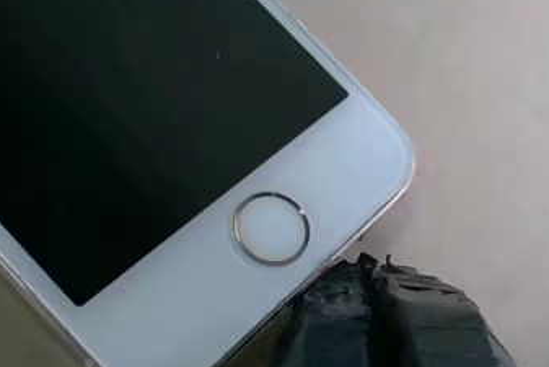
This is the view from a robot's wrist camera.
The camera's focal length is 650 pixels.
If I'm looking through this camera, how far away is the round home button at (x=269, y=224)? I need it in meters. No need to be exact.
approx. 0.09 m

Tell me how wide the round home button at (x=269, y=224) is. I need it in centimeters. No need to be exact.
approx. 1 cm

